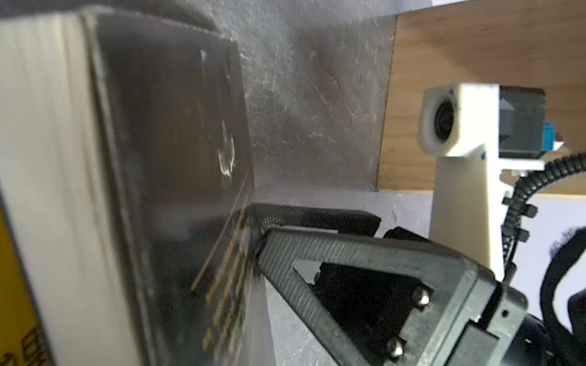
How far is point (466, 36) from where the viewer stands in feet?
1.49

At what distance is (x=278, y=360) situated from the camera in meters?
0.26

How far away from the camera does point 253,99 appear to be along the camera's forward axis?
0.760 feet

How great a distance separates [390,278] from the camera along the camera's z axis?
180 millimetres

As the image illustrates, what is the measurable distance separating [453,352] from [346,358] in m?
0.04

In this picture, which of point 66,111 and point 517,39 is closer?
point 66,111

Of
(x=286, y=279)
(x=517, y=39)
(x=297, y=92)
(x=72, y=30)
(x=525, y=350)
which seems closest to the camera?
(x=72, y=30)

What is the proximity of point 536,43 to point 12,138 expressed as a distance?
46.7 centimetres

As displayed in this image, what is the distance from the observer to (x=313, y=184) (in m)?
0.31

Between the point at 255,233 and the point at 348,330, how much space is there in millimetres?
52

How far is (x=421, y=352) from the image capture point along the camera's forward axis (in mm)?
162

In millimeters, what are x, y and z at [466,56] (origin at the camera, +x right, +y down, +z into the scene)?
(173, -119, 445)

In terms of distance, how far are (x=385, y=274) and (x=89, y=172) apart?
151 mm

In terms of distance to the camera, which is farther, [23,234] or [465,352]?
[465,352]

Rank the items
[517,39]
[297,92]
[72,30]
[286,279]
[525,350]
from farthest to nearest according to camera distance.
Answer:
[517,39] → [297,92] → [525,350] → [286,279] → [72,30]

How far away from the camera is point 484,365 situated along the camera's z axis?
0.17m

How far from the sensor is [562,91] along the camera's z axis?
39.5 cm

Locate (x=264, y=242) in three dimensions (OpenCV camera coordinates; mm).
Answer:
(-11, 22, 162)

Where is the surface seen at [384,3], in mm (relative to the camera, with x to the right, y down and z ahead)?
(93, -173, 450)

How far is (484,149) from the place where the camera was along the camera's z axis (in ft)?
0.65

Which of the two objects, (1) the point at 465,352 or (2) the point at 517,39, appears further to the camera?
(2) the point at 517,39

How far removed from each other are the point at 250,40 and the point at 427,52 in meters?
0.30
